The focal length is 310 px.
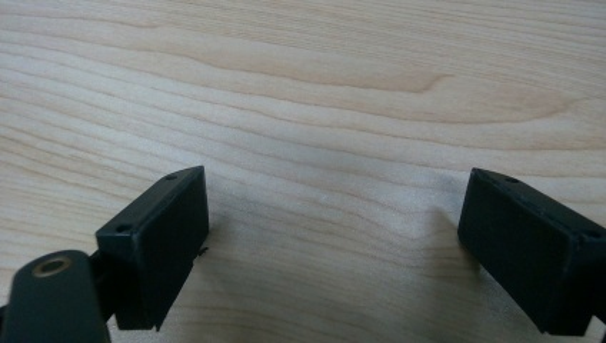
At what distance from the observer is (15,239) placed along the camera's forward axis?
0.10 m

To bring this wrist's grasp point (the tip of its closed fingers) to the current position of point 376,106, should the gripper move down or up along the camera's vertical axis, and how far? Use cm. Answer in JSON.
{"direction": "up", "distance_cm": 3.4}

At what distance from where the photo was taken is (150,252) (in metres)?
0.06

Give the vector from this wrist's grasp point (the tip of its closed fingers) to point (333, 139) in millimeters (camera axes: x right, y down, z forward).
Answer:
(3, -21, 4)

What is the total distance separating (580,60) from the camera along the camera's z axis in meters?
0.13

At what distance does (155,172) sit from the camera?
0.362 ft

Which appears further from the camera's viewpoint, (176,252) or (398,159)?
(398,159)

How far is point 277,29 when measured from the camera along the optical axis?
14.4 cm

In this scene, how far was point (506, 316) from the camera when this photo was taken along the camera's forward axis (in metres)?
0.09

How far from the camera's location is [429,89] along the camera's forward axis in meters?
0.13

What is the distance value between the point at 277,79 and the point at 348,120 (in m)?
0.04

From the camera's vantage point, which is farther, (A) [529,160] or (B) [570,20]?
(B) [570,20]

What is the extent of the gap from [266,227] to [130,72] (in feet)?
0.30

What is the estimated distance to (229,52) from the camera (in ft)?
0.45

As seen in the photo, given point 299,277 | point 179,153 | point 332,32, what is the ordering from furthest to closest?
point 332,32 → point 179,153 → point 299,277

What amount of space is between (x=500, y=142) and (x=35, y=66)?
19.5 cm

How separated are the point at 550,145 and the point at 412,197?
59mm

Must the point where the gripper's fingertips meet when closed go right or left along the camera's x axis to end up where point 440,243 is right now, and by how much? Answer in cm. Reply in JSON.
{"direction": "right", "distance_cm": 3.5}

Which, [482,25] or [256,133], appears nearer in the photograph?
[256,133]

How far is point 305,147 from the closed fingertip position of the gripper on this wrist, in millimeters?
19

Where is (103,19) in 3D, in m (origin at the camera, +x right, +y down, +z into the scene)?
(-0.096, -0.074, 0.149)

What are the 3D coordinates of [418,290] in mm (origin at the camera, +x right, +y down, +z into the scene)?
(34, 35, 91)

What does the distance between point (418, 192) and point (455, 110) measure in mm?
40

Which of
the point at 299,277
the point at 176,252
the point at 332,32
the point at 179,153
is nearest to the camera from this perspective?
the point at 176,252

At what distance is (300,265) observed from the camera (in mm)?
95

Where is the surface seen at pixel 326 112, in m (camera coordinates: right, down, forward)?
(0.010, -0.024, 0.122)

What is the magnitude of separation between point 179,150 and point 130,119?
0.03 meters
